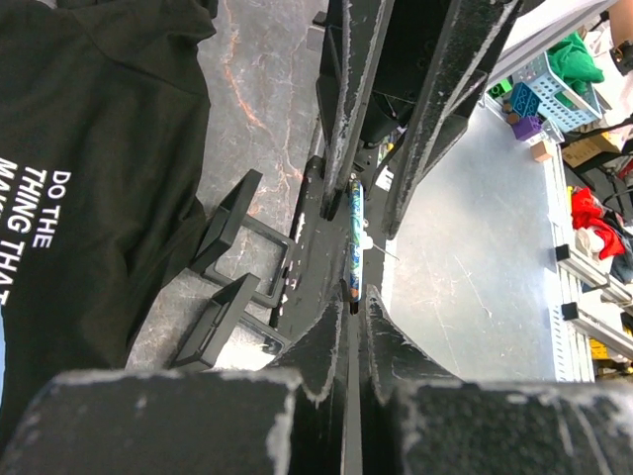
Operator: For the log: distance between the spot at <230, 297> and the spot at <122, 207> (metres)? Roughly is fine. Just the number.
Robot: 0.10
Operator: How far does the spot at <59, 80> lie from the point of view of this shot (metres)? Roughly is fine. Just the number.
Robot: 0.35
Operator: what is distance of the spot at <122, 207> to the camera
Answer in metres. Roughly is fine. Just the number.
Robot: 0.33
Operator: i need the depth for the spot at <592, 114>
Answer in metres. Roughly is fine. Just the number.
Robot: 0.86
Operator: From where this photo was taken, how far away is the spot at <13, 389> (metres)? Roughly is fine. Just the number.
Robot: 0.26
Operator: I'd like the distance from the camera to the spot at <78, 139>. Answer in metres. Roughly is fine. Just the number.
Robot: 0.34
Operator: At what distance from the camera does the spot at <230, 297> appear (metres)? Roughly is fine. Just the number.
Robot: 0.33
